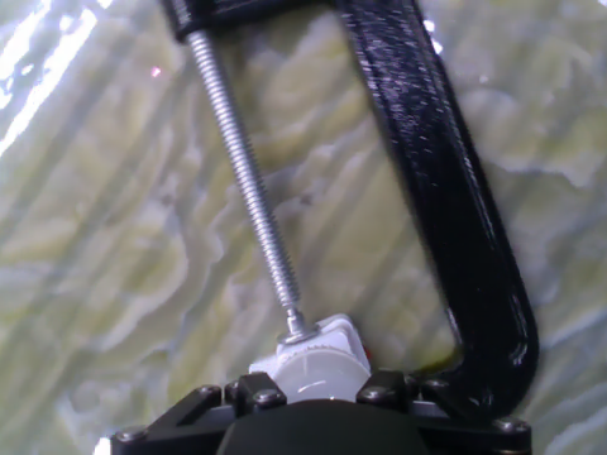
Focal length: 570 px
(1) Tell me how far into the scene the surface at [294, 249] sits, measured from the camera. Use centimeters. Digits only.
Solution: 33.1
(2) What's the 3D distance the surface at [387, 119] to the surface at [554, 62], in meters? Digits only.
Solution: 0.103
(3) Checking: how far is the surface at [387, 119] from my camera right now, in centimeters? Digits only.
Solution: 31.3
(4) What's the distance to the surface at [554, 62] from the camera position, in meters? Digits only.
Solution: 0.320
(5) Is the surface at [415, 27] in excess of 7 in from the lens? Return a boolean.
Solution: True
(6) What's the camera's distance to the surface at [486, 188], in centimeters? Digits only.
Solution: 30.9
